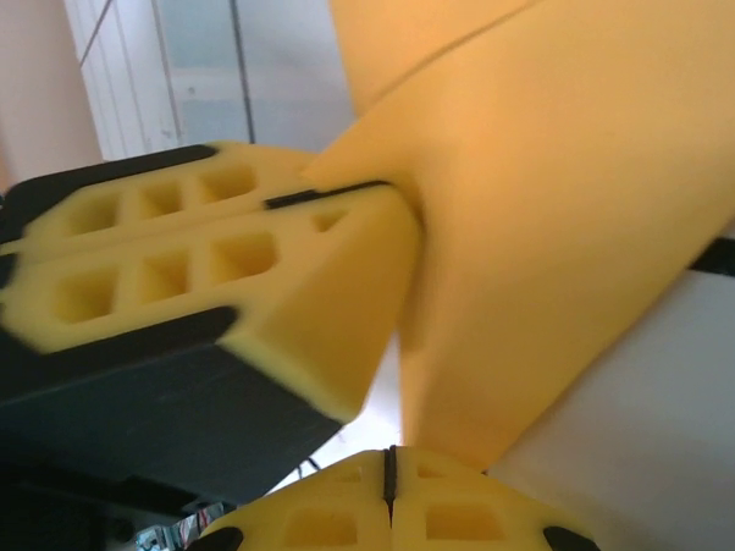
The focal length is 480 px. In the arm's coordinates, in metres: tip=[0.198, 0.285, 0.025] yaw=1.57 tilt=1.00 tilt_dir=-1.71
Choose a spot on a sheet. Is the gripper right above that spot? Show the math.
Sheet: pixel (576, 183)
Spot straight below the gripper: (442, 452)
Error right in the picture ≈ 0.025 m
Error up in the picture ≈ 0.056 m
Picture right, in the arm's axes = (cos(yaw), sin(yaw)) = (cos(1.57), sin(1.57)) = (0.001, 1.000)
Picture up, in the arm's axes = (-sin(yaw), cos(yaw)) = (-1.000, 0.001)
Move = error right · picture right + error up · picture up = 0.025 · (0.001, 1.000) + 0.056 · (-1.000, 0.001) = (-0.056, 0.025) m
Target = tip + move = (0.198, 0.285) + (-0.056, 0.025) = (0.142, 0.310) m
Distance to move = √((-0.056)² + 0.025²) = 0.061 m
Lined up (within 0.02 m)? 0.061 ≥ 0.02, so no
